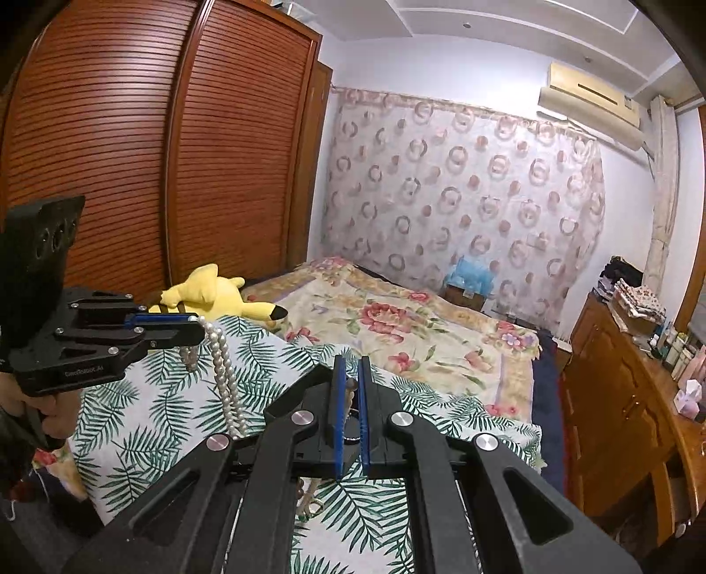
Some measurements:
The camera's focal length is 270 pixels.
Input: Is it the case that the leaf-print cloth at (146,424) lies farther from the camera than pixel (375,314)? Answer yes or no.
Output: no
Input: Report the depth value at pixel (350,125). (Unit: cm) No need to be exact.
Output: 201 centimeters
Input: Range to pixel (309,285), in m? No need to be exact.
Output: 1.37 meters
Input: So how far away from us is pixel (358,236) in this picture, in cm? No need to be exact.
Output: 234 centimeters
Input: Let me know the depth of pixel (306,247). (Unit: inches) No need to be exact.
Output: 100 inches
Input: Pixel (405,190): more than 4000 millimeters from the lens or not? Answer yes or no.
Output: no
